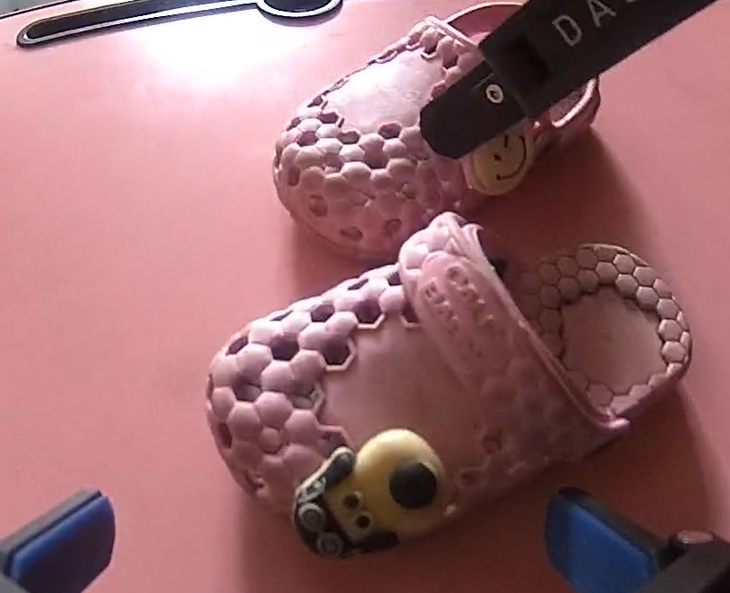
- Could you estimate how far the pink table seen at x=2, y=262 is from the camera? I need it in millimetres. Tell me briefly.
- The pink table seen at x=2, y=262 appears at a camera distance of 218 mm.
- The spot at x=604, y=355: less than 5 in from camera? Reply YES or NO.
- NO
